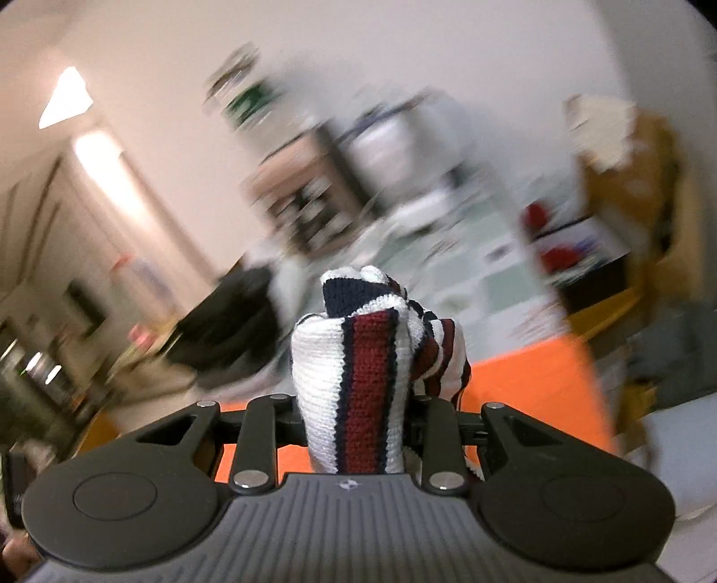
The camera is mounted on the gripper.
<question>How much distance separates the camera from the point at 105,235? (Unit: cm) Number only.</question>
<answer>247.5</answer>
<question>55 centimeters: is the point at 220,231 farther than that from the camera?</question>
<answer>Yes.</answer>
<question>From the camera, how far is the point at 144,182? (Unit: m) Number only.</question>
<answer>1.191</answer>
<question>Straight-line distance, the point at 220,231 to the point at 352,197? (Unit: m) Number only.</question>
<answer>0.657</answer>
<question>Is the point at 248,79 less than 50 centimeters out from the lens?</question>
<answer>No.</answer>
